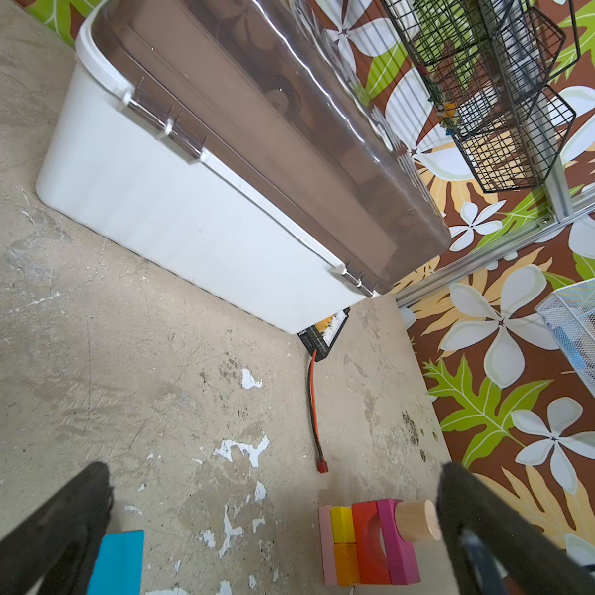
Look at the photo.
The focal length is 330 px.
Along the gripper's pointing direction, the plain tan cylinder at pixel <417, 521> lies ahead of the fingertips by 116 millimeters.
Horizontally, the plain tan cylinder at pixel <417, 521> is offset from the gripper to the right.
